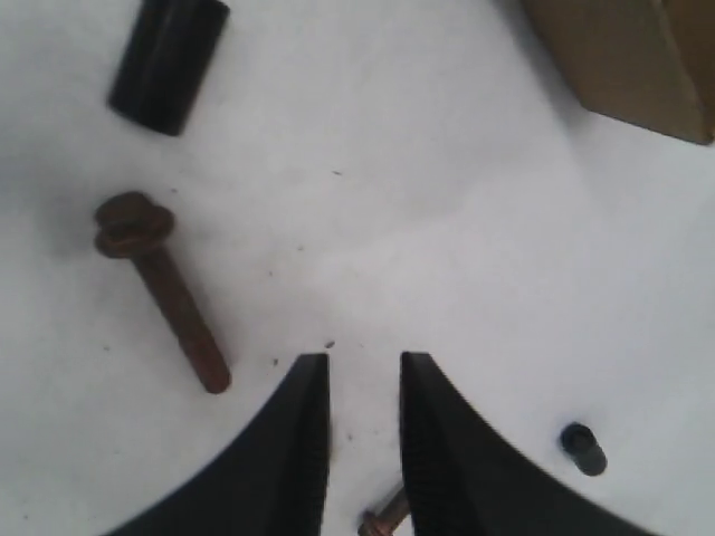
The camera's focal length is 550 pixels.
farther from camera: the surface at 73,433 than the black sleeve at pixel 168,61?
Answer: Yes.
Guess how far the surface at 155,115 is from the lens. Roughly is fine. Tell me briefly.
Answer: The camera is 13cm from the surface at 155,115.
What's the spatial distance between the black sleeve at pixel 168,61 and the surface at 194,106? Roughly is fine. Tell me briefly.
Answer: That's roughly 2cm.
